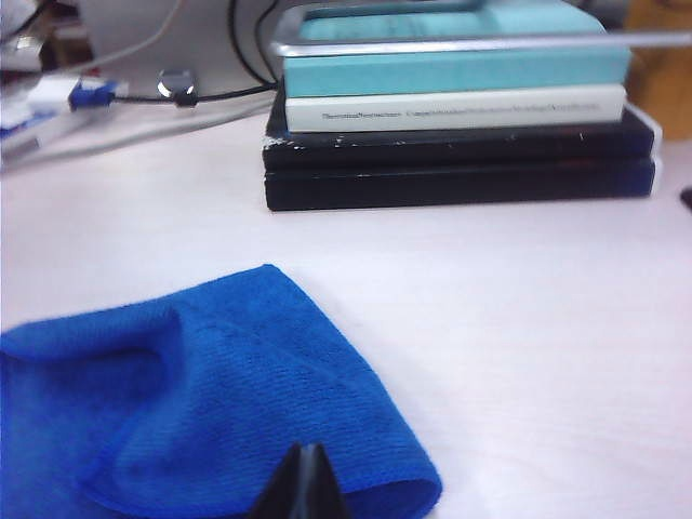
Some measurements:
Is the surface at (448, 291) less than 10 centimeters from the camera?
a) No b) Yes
a)
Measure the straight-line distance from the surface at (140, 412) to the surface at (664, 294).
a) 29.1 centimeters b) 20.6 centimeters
a)
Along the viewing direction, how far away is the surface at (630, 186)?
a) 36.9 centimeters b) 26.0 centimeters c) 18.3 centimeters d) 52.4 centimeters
a)
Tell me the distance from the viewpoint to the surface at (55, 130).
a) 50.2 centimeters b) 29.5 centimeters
a)
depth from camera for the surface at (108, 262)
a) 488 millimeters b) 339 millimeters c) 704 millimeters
b)
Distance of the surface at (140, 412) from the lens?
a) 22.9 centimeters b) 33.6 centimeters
a)
